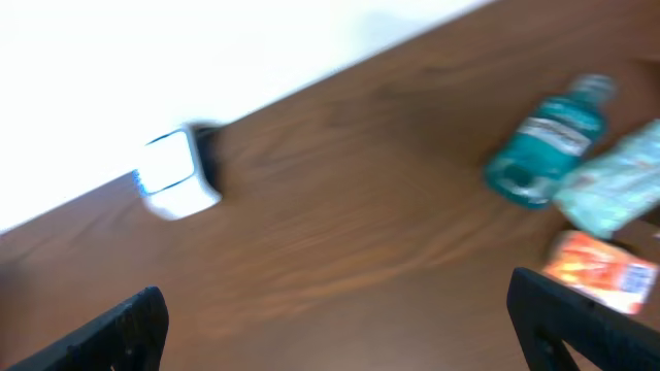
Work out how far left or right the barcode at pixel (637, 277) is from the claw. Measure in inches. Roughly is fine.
It comes to 12 inches right.
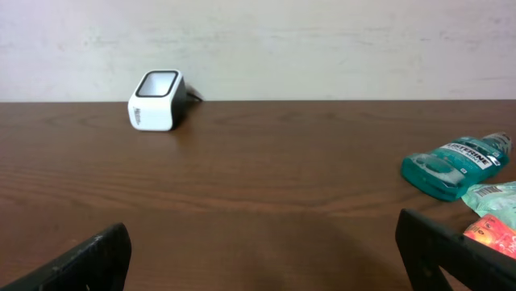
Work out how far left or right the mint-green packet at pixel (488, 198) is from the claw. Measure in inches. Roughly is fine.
It comes to 11 inches right.
